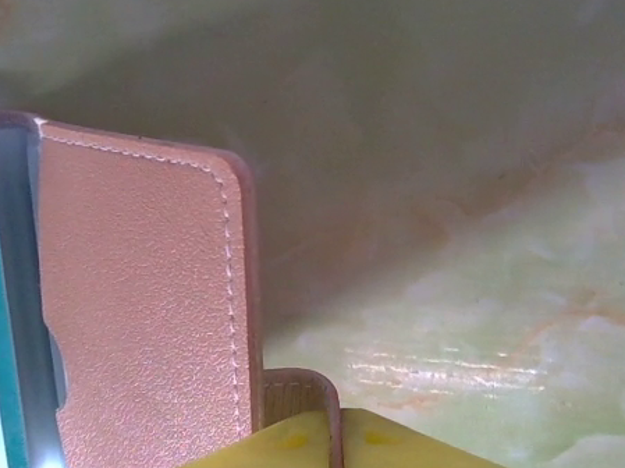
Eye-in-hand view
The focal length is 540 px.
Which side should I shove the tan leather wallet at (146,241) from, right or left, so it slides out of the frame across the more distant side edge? left
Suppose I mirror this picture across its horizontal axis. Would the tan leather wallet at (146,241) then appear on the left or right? left
